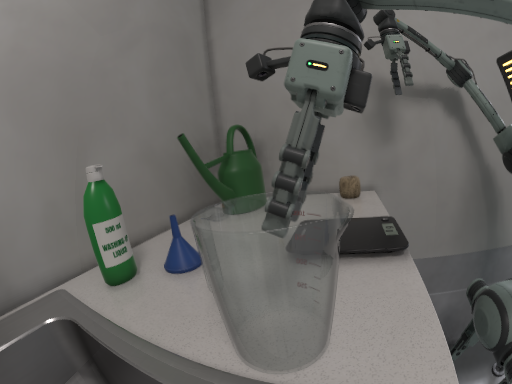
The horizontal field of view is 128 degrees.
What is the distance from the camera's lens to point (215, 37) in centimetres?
90.1

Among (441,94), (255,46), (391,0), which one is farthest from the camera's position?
(255,46)

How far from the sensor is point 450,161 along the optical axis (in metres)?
0.660

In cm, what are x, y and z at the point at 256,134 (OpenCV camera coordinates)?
(0.2, -23.8, 93.4)

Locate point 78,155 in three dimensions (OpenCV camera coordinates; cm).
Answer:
(-40.4, -8.3, 41.0)

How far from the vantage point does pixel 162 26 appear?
0.642 m

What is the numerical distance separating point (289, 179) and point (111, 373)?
36.5 cm

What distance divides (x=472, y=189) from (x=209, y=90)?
1206mm

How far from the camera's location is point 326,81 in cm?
16.4

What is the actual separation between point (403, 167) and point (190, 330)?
2.807 ft

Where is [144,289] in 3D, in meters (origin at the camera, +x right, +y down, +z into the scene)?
(-0.186, 0.162, 0.328)

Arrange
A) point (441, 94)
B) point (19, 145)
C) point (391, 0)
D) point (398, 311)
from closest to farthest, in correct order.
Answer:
point (391, 0)
point (398, 311)
point (19, 145)
point (441, 94)

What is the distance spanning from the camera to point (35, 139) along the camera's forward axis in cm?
30.6

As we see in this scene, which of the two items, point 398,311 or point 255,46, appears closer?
point 398,311

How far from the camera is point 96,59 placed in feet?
1.400

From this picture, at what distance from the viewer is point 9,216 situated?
250mm

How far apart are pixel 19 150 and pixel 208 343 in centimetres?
48.2

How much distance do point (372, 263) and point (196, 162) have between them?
0.459m

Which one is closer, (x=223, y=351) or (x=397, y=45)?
(x=223, y=351)

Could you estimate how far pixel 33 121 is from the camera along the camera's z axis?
297 millimetres

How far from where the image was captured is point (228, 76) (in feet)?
3.026

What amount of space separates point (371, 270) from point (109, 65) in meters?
0.751

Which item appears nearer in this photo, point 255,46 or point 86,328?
point 86,328
